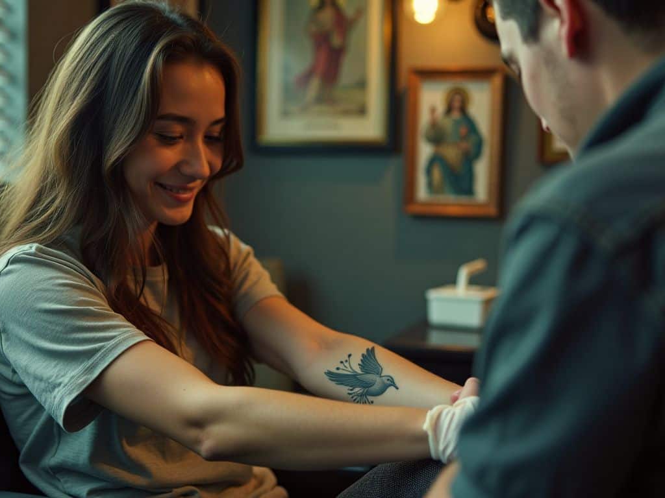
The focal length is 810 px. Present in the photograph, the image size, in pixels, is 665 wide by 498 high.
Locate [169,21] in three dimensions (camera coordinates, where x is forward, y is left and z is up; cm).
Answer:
(134, 27, 38)

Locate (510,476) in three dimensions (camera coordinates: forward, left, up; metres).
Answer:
(0.55, -0.12, -0.16)

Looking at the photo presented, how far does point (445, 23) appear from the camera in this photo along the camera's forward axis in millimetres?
2834

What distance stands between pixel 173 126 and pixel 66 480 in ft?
1.91

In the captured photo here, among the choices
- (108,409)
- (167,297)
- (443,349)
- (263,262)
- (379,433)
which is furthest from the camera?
(263,262)

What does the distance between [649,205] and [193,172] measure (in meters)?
0.93

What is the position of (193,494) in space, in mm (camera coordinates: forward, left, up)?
(1273, 219, -388)

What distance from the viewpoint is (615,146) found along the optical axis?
0.59 meters

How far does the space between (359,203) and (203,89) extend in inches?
65.9

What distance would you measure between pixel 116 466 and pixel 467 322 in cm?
156

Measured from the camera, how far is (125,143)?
4.07 ft

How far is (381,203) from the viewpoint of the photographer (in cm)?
295

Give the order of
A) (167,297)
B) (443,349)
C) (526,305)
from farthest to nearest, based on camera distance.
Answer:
1. (443,349)
2. (167,297)
3. (526,305)

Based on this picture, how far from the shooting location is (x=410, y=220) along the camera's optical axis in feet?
9.62

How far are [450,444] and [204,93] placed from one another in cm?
69

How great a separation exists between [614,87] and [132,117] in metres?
0.78

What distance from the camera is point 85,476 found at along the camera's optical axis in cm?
125

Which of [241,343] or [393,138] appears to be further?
[393,138]

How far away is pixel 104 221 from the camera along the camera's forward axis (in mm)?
1284

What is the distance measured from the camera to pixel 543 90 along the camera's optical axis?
742 millimetres

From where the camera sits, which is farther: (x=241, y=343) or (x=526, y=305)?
(x=241, y=343)

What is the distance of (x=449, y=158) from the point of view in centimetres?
285
